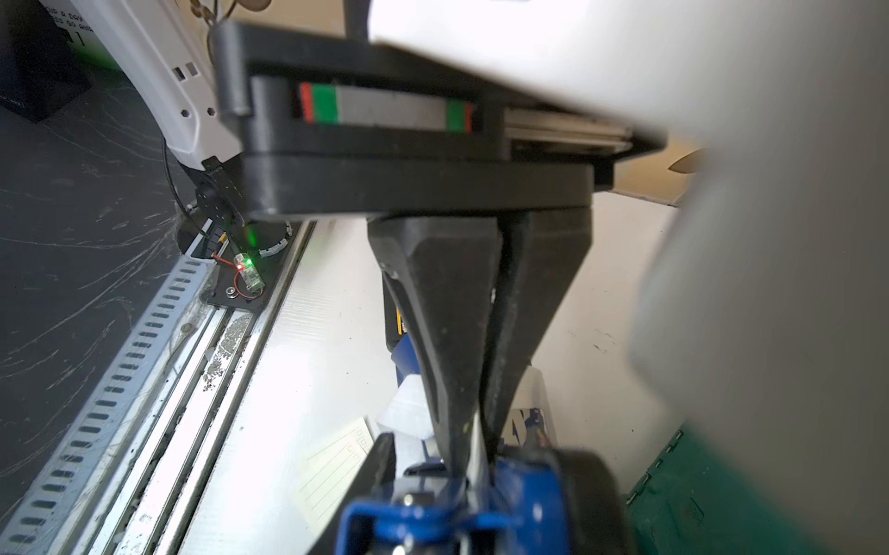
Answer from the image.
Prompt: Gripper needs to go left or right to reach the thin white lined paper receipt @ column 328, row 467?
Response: Looks like left.

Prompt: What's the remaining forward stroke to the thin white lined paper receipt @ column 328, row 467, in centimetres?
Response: The thin white lined paper receipt @ column 328, row 467: 13.9 cm.

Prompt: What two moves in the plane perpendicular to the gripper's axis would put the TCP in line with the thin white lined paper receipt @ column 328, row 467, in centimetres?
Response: The alignment correction needed for the thin white lined paper receipt @ column 328, row 467 in gripper coordinates is 12.9 cm to the left and 22.4 cm down.

